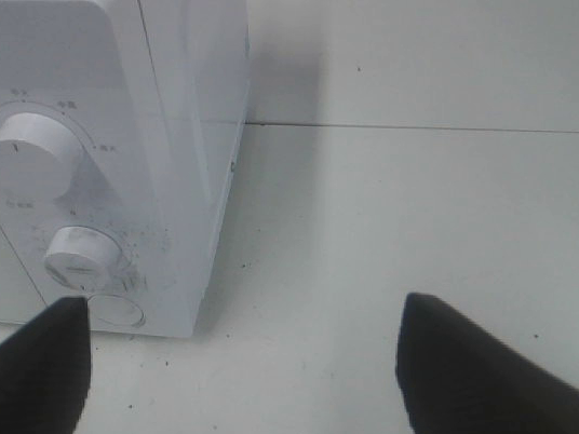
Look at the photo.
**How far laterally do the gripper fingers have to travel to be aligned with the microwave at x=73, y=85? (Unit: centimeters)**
6.5 cm left or so.

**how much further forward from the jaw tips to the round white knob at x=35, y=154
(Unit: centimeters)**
11.7 cm or so.

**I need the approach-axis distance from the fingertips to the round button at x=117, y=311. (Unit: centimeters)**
Around 19.1 cm forward.

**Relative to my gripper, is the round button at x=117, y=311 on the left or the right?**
Should be left.

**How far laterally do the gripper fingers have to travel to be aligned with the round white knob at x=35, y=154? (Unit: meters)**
From here, 0.084 m left.

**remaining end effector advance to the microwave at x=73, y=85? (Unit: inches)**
Around 4.7 in to go.

